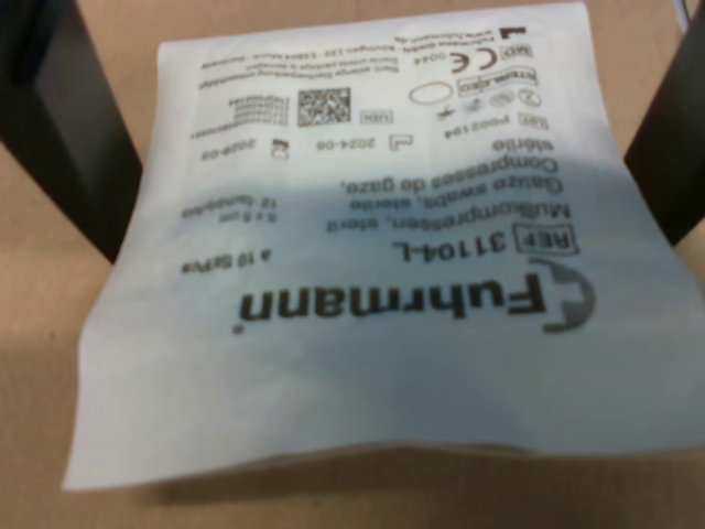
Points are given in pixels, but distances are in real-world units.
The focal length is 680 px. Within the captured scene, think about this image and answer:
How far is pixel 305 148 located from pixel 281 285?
0.078 feet

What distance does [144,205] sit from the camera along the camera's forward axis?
0.09m

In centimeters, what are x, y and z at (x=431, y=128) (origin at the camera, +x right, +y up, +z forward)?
(1.1, 1.9, 9.5)

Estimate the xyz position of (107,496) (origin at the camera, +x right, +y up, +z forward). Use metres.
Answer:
(-0.036, -0.034, 0.100)

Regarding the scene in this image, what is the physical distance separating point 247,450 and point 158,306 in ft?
0.07

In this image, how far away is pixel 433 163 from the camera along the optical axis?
0.299 feet

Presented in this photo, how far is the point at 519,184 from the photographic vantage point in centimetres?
8.7

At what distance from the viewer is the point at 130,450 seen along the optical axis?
0.07 m

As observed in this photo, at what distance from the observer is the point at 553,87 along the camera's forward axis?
0.325 feet

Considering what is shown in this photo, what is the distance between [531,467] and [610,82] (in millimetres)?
82

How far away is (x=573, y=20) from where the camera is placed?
108 millimetres

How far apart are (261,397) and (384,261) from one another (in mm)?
22

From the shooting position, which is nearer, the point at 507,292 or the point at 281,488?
the point at 507,292

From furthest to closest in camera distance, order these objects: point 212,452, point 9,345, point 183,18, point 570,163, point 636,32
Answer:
point 183,18, point 636,32, point 9,345, point 570,163, point 212,452

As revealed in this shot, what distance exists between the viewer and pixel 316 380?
72 millimetres

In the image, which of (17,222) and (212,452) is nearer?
(212,452)

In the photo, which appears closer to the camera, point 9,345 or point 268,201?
point 268,201

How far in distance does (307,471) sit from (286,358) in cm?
3.3

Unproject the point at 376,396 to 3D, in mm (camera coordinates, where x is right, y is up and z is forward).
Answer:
(2, -14, 71)

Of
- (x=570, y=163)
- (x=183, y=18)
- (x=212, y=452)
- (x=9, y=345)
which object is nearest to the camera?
(x=212, y=452)

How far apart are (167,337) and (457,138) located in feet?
0.15

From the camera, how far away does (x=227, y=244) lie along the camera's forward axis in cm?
8.3

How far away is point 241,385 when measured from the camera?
7.2 centimetres
